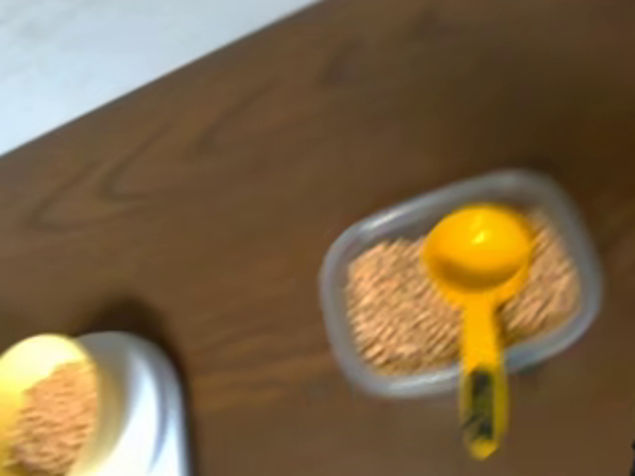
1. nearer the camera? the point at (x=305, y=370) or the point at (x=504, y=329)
The point at (x=504, y=329)
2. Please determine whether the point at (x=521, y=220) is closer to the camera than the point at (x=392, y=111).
Yes
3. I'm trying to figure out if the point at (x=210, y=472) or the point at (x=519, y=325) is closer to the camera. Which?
The point at (x=519, y=325)
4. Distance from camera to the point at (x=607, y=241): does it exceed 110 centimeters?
No
